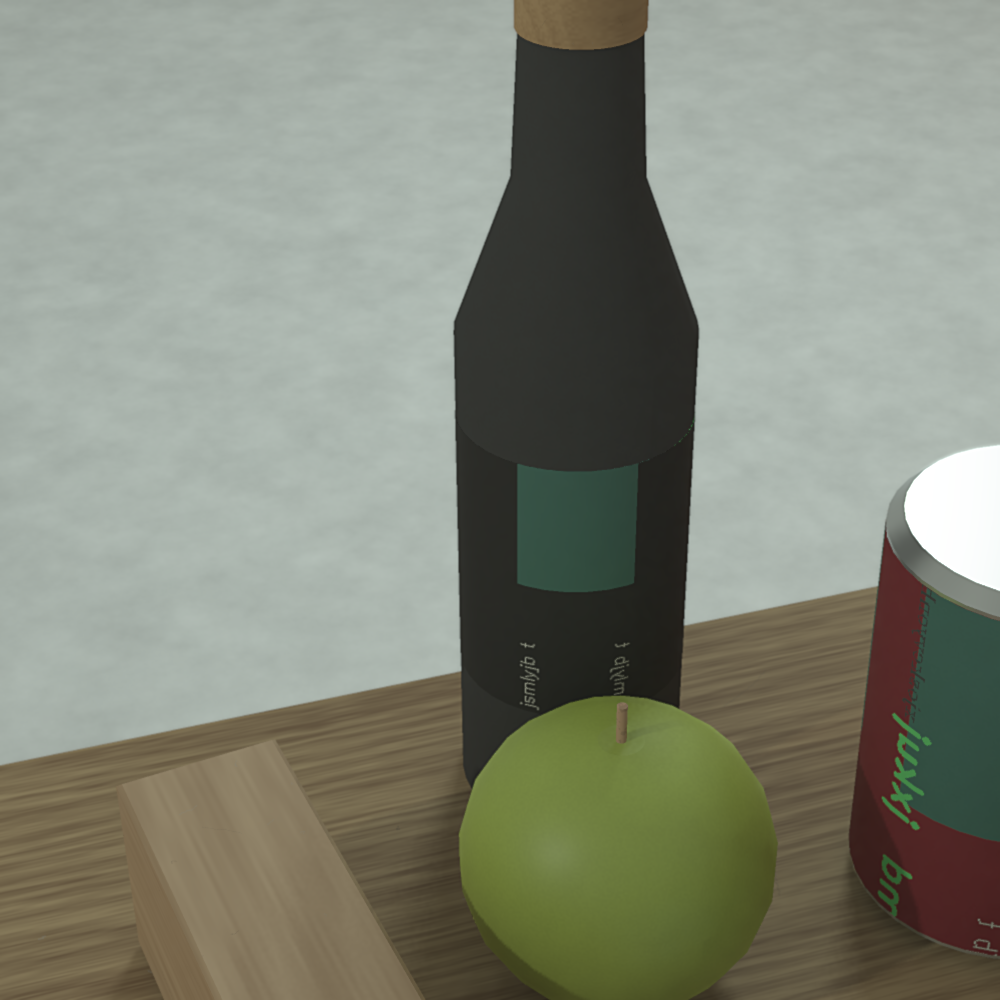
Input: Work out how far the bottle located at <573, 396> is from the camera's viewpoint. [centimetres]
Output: 47.1 centimetres
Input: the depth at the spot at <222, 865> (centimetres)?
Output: 45.9 centimetres
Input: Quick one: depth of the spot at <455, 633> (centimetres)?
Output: 180.1 centimetres
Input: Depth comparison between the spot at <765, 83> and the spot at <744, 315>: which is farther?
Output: the spot at <765, 83>
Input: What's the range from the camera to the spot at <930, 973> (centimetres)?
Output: 50.2 centimetres
